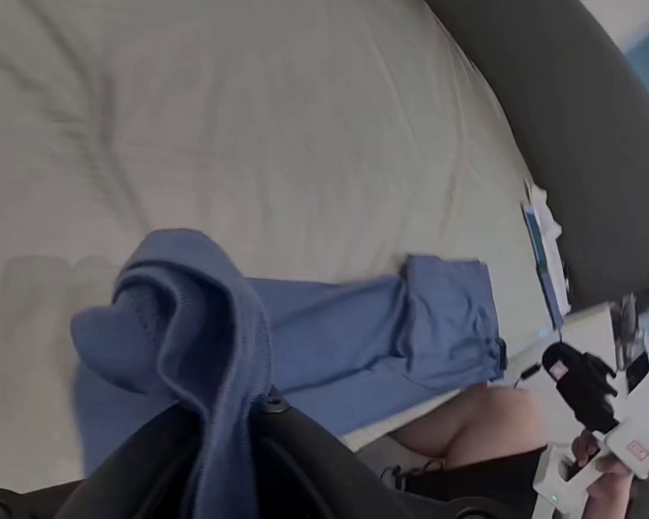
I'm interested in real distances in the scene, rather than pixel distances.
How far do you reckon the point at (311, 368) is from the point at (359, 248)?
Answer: About 164 mm, straight-line.
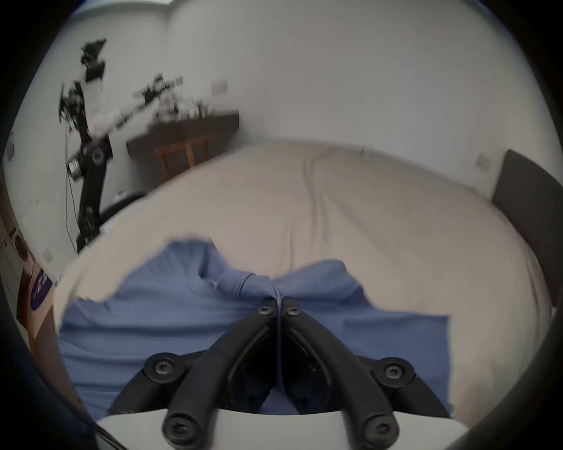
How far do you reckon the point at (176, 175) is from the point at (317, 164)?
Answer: About 1042 mm, straight-line.
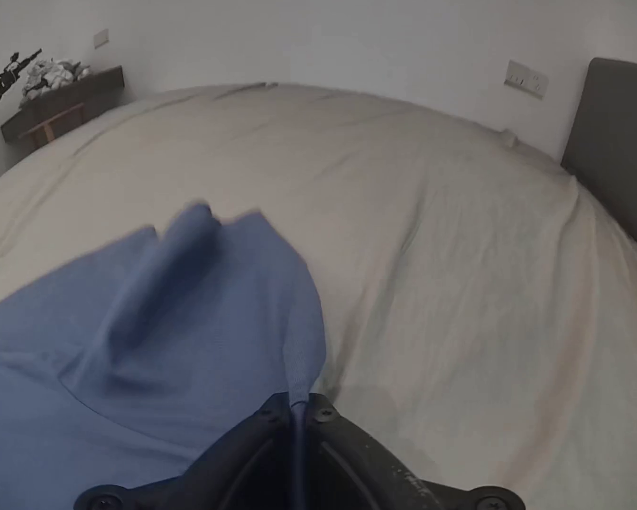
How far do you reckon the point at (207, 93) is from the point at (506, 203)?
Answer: About 1069 mm, straight-line.
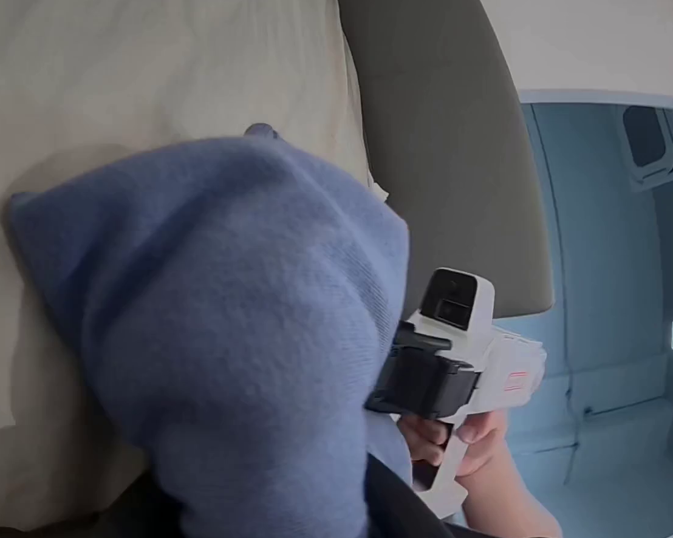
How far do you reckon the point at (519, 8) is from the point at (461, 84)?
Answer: About 493 mm, straight-line.
